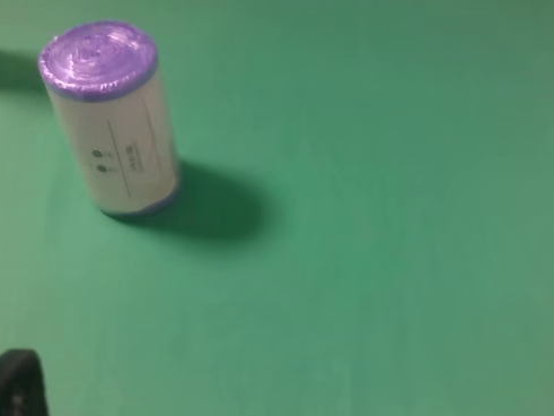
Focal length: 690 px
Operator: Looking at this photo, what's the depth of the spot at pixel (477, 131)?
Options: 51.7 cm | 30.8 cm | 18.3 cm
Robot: 51.7 cm
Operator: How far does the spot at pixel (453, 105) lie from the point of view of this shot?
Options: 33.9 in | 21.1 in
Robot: 21.1 in
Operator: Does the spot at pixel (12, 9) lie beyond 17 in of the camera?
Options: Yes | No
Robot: Yes
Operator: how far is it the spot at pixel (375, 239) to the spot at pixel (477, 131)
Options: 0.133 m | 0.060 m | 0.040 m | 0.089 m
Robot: 0.133 m
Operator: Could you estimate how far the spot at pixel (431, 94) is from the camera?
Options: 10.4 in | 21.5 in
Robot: 21.5 in
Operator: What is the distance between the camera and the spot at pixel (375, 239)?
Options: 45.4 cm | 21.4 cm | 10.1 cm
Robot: 45.4 cm
